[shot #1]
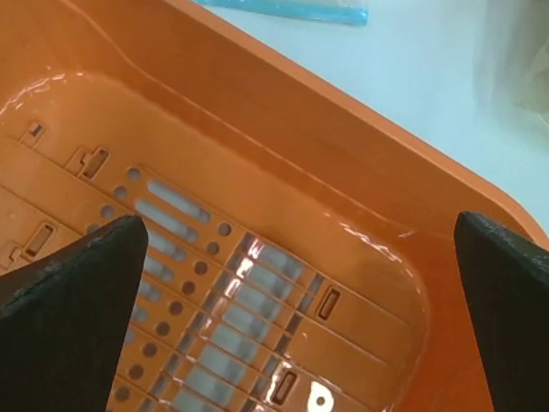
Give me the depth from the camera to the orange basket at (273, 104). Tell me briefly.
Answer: Around 0.302 metres.
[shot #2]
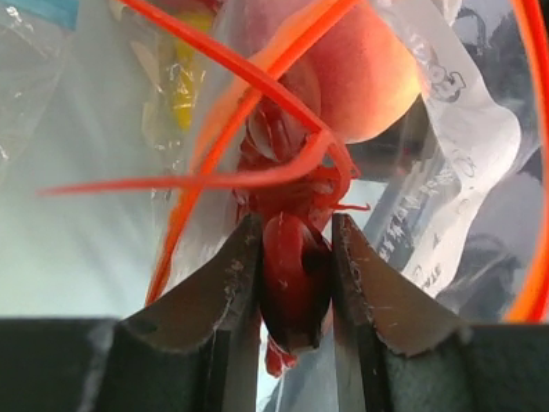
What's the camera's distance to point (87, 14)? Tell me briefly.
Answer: 0.267 metres from the camera.
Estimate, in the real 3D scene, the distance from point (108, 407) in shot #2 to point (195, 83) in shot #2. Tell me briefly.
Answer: 0.284 metres or so.
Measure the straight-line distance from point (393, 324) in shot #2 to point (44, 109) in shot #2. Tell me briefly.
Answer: Looks like 0.224 metres.
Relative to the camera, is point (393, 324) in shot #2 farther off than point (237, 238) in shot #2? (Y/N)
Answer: N.
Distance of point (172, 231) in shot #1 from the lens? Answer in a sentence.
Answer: It's roughly 0.390 metres from the lens.
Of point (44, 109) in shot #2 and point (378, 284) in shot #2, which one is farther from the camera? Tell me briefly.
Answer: Farther: point (44, 109) in shot #2
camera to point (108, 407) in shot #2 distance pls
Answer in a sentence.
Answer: Point (108, 407) in shot #2 sits about 0.040 metres away.
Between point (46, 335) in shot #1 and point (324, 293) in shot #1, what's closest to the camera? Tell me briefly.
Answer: Point (46, 335) in shot #1.
